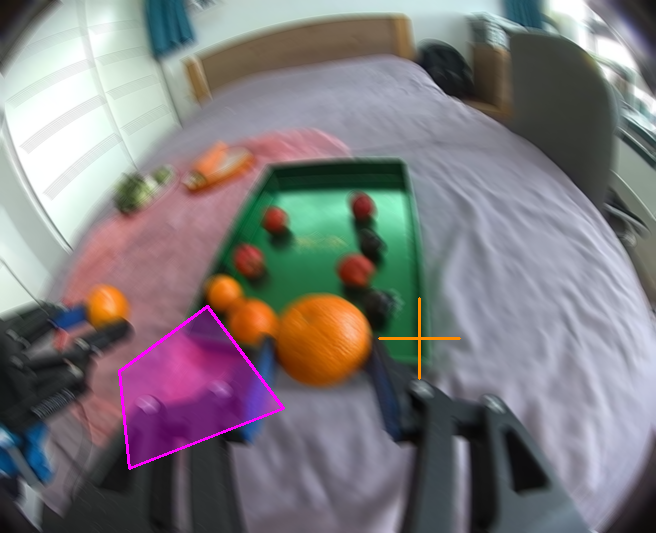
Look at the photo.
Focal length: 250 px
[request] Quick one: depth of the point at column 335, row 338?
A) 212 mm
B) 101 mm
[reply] B) 101 mm
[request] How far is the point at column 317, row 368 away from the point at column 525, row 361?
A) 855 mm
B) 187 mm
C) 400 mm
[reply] B) 187 mm
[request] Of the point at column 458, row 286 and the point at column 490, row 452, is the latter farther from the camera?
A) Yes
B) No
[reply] B) No
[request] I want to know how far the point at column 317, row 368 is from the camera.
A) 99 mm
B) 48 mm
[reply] A) 99 mm
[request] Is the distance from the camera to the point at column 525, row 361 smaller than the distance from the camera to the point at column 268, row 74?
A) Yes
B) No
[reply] A) Yes
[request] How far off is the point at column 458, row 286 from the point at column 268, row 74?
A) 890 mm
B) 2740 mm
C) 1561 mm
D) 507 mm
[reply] C) 1561 mm
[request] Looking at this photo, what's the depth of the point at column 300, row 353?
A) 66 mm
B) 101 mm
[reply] B) 101 mm
